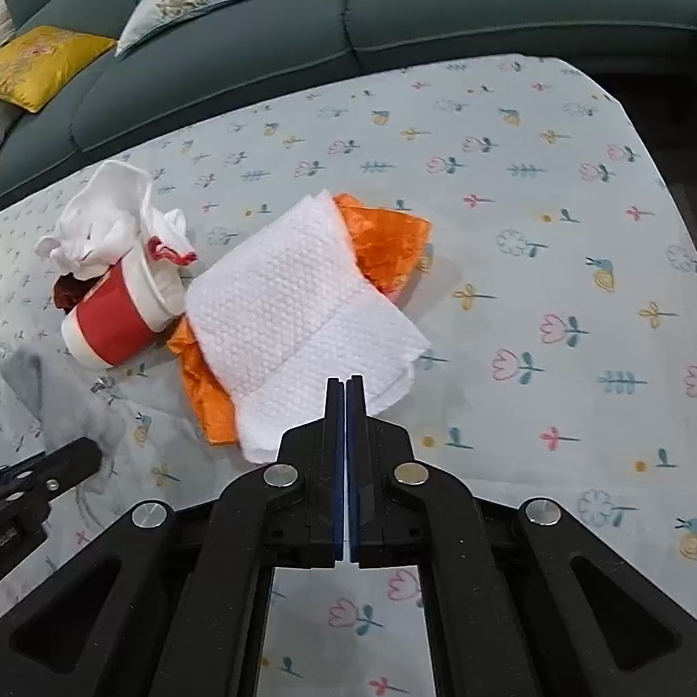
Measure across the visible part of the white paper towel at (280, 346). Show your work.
Physical span ≈ 8.9 cm
Edges: (222, 385), (372, 285)
Apparent span = √((372 - 222)² + (385 - 285)²) = 180 px
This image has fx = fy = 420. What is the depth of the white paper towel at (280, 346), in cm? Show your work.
Distance from the camera = focal length × physical span / apparent span = 420 × 8.9 / 180 = 20.8 cm
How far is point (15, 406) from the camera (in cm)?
27.0
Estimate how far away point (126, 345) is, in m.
0.24
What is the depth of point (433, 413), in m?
0.18
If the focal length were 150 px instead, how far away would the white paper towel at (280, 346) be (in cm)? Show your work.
Distance from the camera = focal length × physical span / apparent span = 150 × 8.9 / 180 = 7.4 cm
